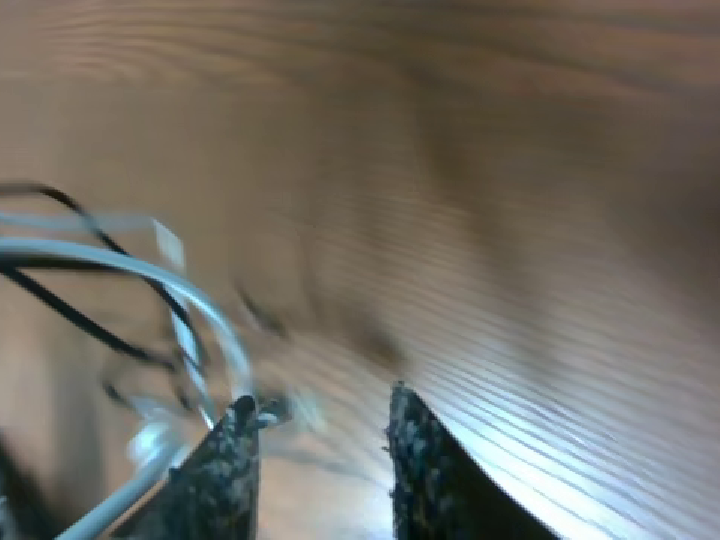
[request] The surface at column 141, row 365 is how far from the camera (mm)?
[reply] 336 mm
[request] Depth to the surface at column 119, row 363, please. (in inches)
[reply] 13.9 in
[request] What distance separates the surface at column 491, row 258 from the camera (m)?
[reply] 0.201 m
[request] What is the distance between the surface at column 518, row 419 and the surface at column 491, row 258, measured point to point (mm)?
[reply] 62 mm
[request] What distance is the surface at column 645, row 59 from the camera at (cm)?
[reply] 17.7 cm
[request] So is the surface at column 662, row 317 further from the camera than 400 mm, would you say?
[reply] no
